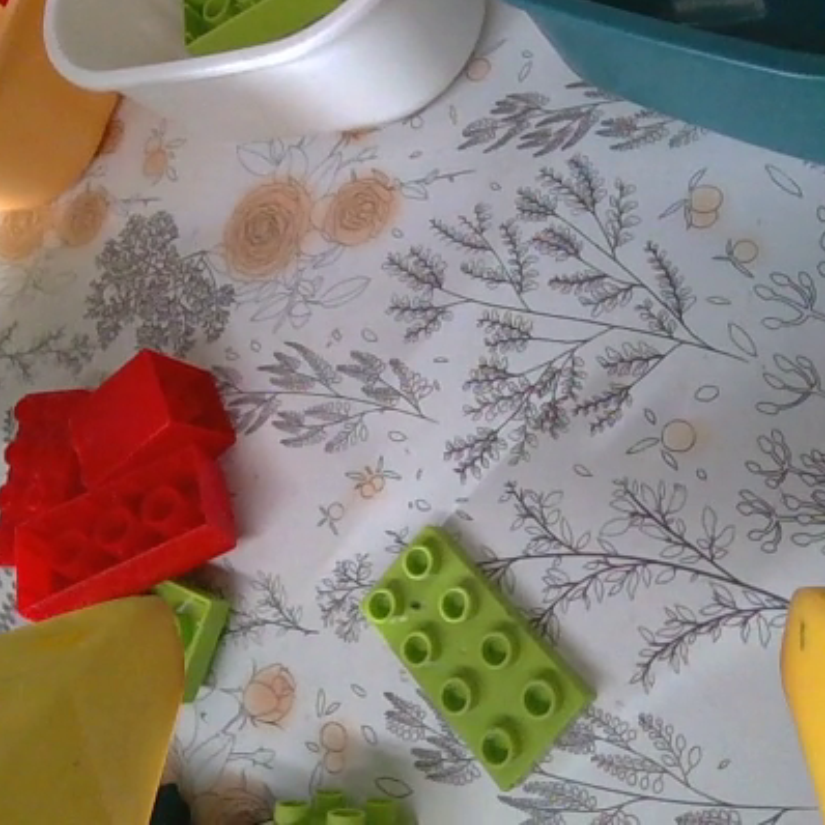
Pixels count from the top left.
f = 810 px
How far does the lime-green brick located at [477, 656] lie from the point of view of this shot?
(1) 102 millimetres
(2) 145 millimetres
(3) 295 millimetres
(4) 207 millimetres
4
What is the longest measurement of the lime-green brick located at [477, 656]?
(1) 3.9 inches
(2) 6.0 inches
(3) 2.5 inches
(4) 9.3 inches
3
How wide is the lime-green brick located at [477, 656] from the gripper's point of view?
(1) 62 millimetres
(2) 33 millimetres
2
